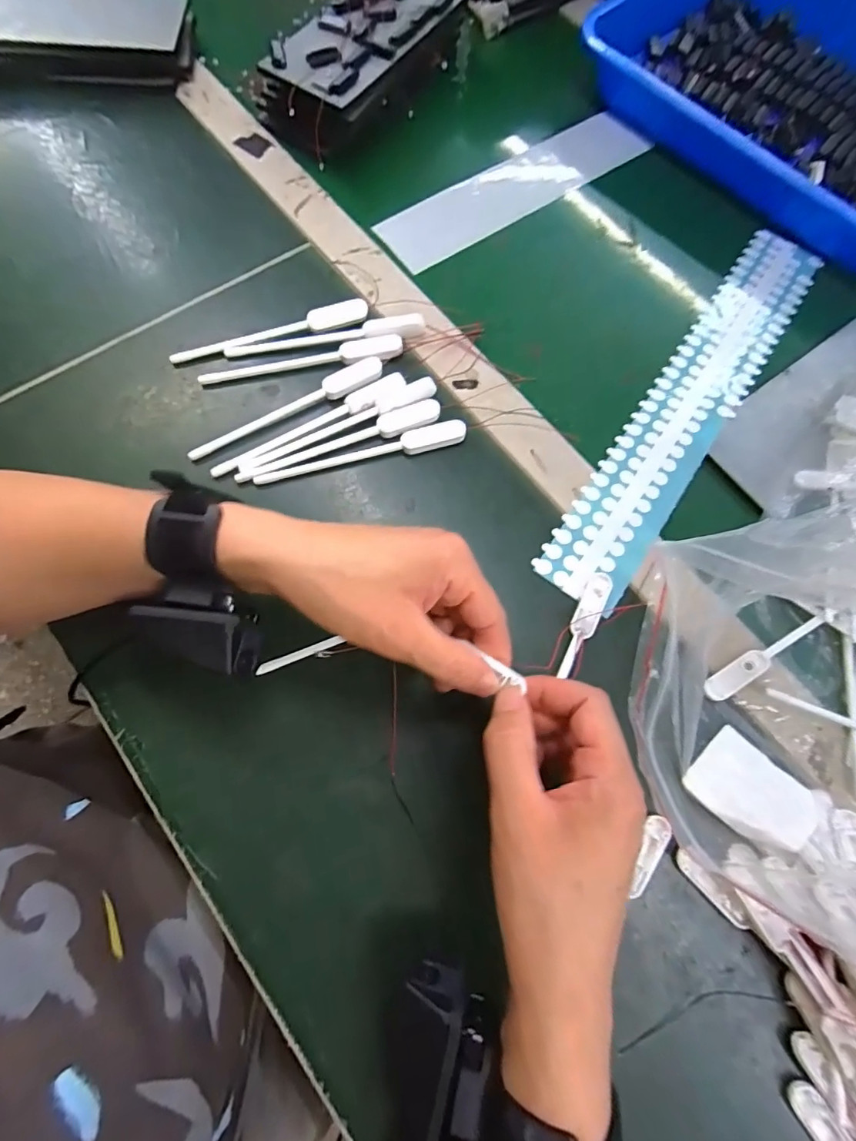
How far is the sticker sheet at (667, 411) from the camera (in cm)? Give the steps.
Endpoints: (798, 247), (566, 595)
True size ≈ 31.5 cm
Size in the image = √((798 - 566)² + (595 - 247)²) = 418 px
Focal length ≈ 500 px
Distance from the camera = focal length × true size / size in the image = 500 × 31.5 / 418 = 37.7 cm
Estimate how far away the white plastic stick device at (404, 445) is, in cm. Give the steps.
Endpoints: (252, 483), (466, 429)
True size ≈ 15.0 cm
Size in the image = √((466 - 252)² + (483 - 429)²) = 221 px
Distance from the camera = focal length × true size / size in the image = 500 × 15.0 / 221 = 33.9 cm
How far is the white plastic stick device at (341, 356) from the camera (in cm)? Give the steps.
Endpoints: (197, 380), (402, 345)
True size ≈ 15.1 cm
Size in the image = √((402 - 197)² + (380 - 345)²) = 208 px
Distance from the camera = focal length × true size / size in the image = 500 × 15.1 / 208 = 36.3 cm
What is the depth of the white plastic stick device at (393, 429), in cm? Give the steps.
Endpoints: (253, 481), (440, 406)
True size ≈ 13.7 cm
Size in the image = √((440 - 253)² + (481 - 406)²) = 201 px
Distance from the camera = focal length × true size / size in the image = 500 × 13.7 / 201 = 34.1 cm
